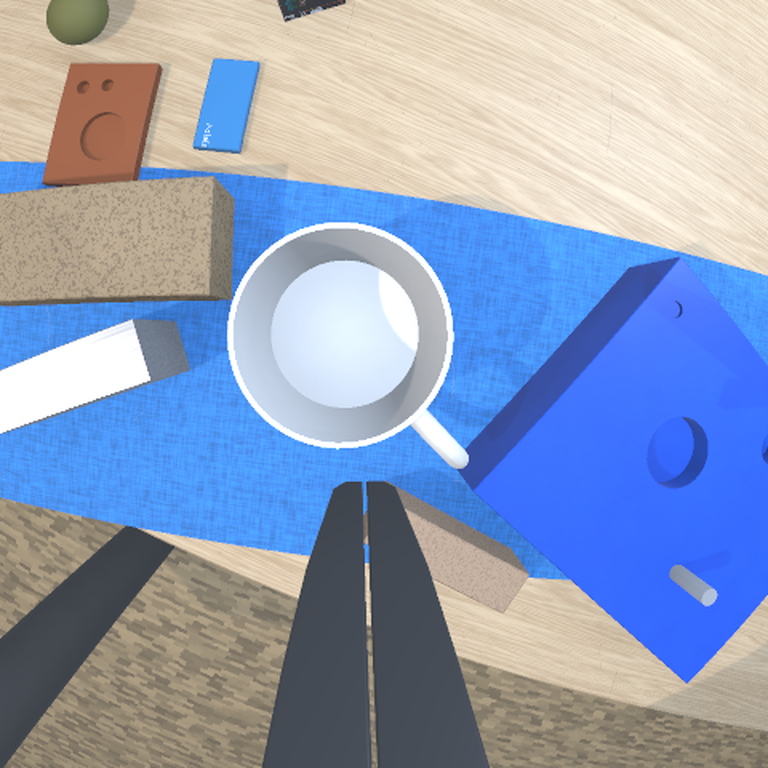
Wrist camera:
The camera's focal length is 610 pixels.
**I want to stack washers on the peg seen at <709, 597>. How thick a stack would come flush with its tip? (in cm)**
3.8

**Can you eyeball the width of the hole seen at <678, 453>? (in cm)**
4.0

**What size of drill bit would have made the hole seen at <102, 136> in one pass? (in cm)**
3.2

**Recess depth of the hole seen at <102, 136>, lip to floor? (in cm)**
0.5

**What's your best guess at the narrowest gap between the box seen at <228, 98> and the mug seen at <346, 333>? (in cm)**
8.2

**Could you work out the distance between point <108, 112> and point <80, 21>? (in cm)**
6.4

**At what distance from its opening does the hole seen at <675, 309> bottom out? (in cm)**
0.3

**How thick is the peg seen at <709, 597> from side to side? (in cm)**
1.0

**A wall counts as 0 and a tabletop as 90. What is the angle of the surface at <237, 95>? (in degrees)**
90

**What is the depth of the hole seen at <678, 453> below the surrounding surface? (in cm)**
1.6

